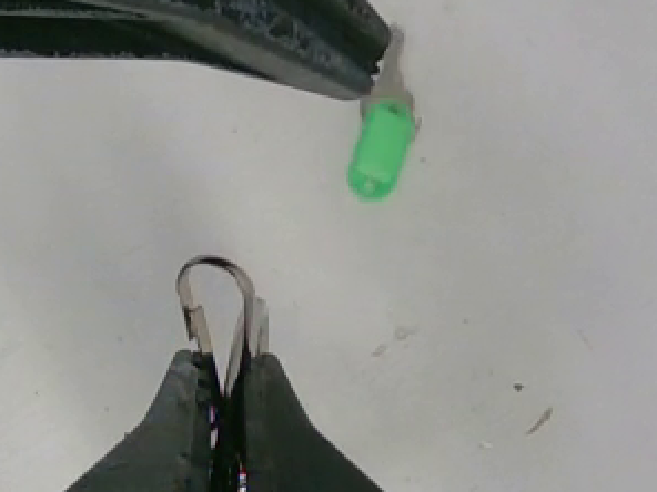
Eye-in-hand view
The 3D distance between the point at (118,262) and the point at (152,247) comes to 17 millimetres.
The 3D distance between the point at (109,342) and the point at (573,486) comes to 205 millimetres.
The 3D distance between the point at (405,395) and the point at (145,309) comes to 119 millimetres.
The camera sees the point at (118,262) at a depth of 383 millimetres.
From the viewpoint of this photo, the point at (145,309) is 377 millimetres away.
